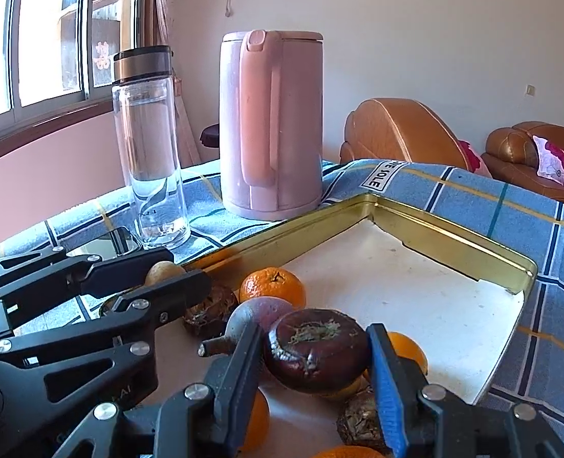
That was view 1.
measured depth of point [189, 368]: 18.1 cm.
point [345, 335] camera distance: 10.0 cm.
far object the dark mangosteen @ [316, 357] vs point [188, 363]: Point [188, 363].
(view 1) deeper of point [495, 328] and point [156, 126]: Point [156, 126].
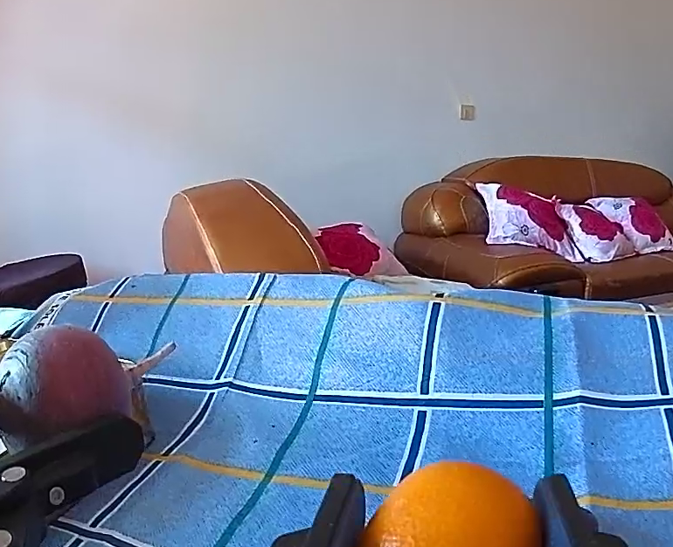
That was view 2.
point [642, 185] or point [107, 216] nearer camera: Point [107, 216].
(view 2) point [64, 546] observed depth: 22.8 cm.
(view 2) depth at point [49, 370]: 14.0 cm.
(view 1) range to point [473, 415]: 5.6 cm.
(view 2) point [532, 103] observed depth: 286.3 cm.
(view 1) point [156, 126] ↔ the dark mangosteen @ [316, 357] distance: 27.2 cm.
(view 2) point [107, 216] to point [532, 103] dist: 234.1 cm.
